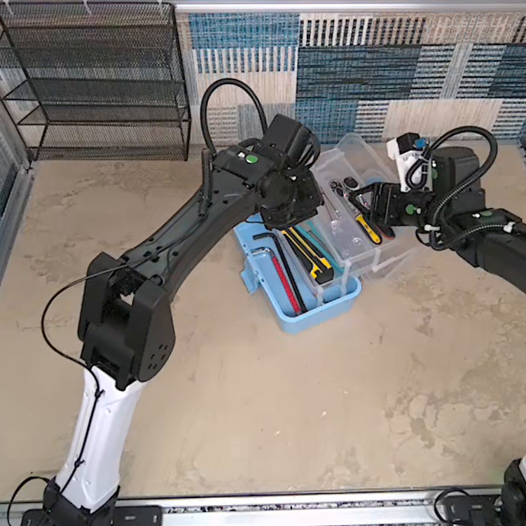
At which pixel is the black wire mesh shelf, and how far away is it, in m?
(82, 81), 1.126 m
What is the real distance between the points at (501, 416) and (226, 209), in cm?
58.7
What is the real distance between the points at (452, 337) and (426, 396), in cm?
12.7
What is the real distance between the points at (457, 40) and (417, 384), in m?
0.670
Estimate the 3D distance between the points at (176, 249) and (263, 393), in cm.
41.3
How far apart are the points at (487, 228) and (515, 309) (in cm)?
39.2
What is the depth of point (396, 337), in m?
0.934
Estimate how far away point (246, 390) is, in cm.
87.9
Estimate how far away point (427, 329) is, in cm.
95.0
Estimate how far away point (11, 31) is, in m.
0.979
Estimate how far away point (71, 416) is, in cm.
85.2
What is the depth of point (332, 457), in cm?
81.7
